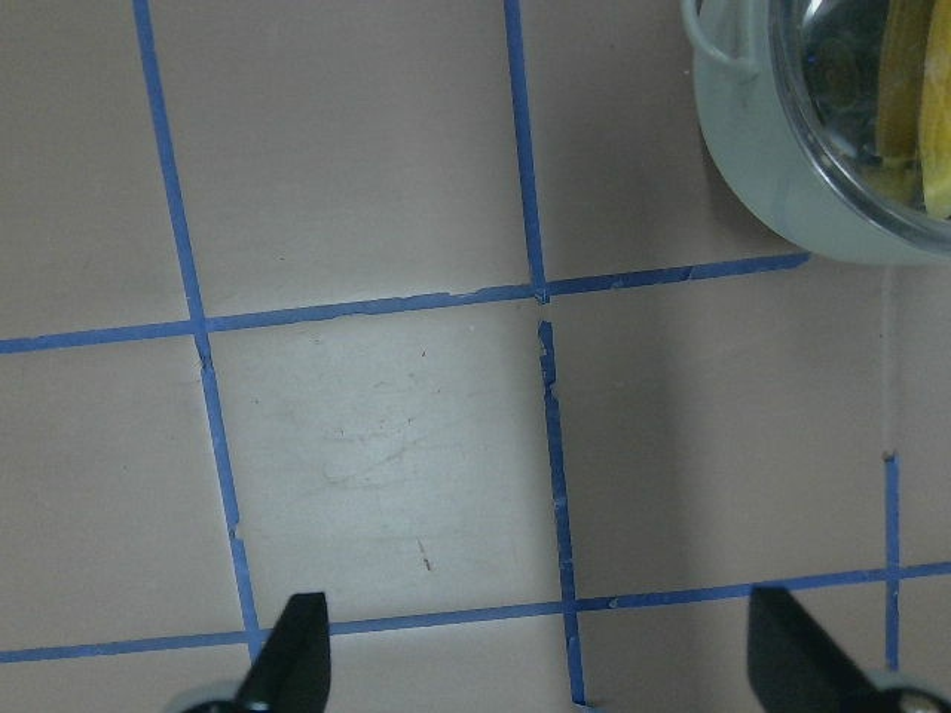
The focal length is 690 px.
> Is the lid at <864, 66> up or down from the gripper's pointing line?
up
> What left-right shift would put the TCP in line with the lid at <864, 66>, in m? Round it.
right 0.21 m
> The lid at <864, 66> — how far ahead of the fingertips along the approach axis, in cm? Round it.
approx. 26 cm
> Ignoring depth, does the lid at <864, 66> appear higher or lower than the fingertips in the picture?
higher
